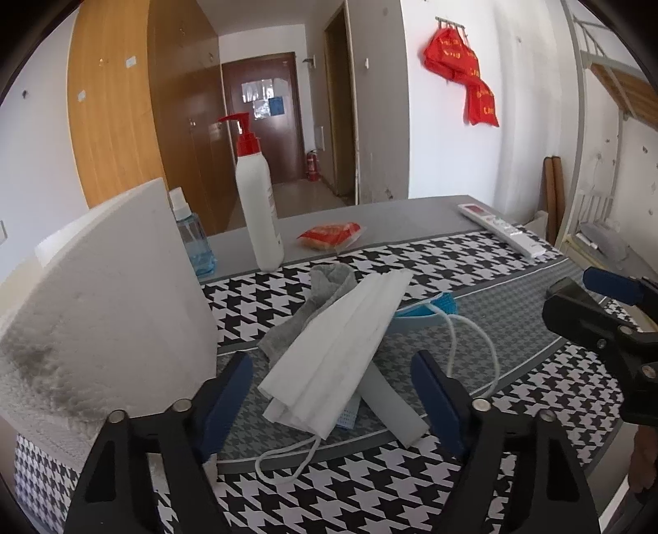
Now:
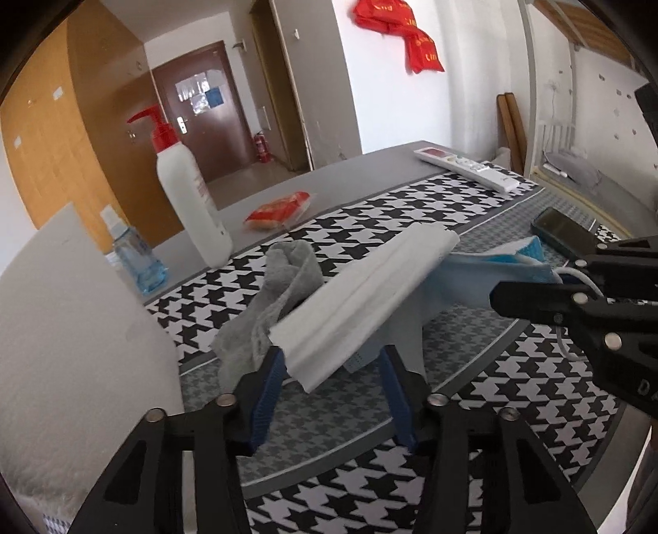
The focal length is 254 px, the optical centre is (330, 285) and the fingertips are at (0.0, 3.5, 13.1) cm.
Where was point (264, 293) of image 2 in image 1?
[310, 305]
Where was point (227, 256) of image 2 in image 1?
[278, 263]
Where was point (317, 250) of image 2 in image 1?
[359, 278]
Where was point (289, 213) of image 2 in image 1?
[341, 240]
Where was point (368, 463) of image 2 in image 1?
[373, 457]
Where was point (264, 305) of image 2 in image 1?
[307, 316]
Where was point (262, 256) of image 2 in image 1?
[309, 271]
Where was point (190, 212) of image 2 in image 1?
[257, 217]
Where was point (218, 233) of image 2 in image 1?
[276, 242]
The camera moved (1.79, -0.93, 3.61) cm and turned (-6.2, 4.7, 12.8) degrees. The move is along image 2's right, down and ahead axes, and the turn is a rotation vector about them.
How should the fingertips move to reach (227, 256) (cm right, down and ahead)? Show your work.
Match in image 1: (278, 263)
Lens distortion: too large to triangulate
Estimated depth ≈ 27.0 cm
Right of the camera ≈ -11.8 cm
Down from the camera ≈ -3.4 cm
Offset = (right, down, depth) − fingertips = (-11.8, -3.4, 27.0) − (0.0, 3.5, 13.1) = (-11.8, -6.9, 13.9) cm
Would the fingertips close on that exact spot? no
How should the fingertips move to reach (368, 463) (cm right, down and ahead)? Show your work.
Match in image 1: (373, 457)
Lens distortion: large, but it has little effect on this depth
Corrected for the turn = (373, 457) rotated by (6.2, -4.7, -12.8) degrees = (381, 407)
Parallax in y = 407 − 463 = -56 px
Pixels from centre = 407 − 285 = 122 px
Depth = (focal length × move down − pixels from centre × move ahead) ÷ parallax = (254 × (-0.93) − 122 × 3.61) ÷ (-56) = (-236.22 − 440.42) ÷ (-56) = -676.64 ÷ (-56) = 12.1 cm
Right of the camera ≈ 2.2 cm
Down from the camera ≈ 10.4 cm
Offset = (right, down, depth) − fingertips = (2.2, 10.4, 12.1) − (0.0, 3.5, 13.1) = (2.2, 6.9, -1.0) cm
Would the fingertips close on that exact spot? no
